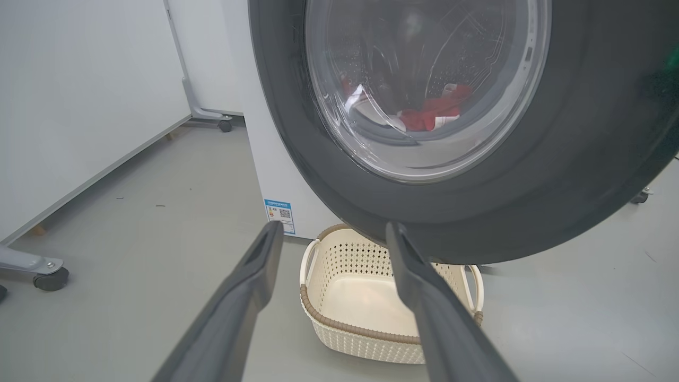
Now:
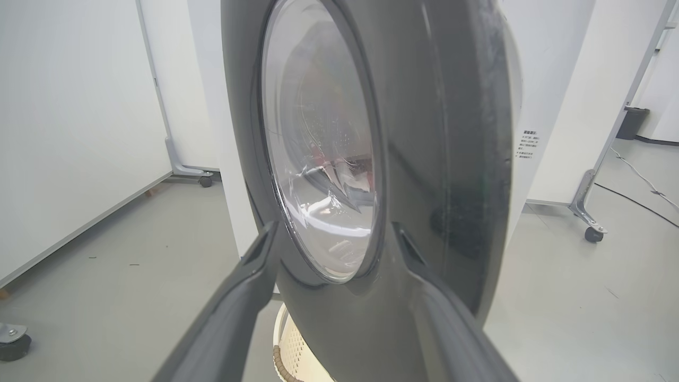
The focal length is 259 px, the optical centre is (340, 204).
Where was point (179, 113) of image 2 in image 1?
[193, 48]
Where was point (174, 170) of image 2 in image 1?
[193, 113]
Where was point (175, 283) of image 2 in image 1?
[197, 226]
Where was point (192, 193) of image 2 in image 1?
[212, 138]
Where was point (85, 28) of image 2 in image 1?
out of view
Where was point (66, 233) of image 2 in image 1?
[92, 175]
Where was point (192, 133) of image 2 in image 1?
[208, 72]
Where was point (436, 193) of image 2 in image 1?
moved
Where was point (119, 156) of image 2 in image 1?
[135, 96]
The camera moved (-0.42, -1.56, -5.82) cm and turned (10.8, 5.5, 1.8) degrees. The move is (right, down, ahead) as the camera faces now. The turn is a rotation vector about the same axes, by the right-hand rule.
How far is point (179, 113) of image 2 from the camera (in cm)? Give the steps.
In image 1: (193, 48)
Lens distortion: small
With the camera's turn undone = (193, 48) rotated by (-10.8, -5.5, -1.8) degrees = (169, 106)
Shift in x = 169 - 179 = -10 px
Pixels from centre = 169 - 340 = -171 px
Depth = (focal length · move right - pixels from centre · move ahead) / shift = (259 · (-0.42) - (-171) · (-5.82)) / (-10) = (-108.78 - 995.22) / (-10) = -1104 / (-10) = 110.4 cm
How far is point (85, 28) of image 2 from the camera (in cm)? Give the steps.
In image 1: out of view, so can't triangulate
Estimated depth ≈ 75.3 cm
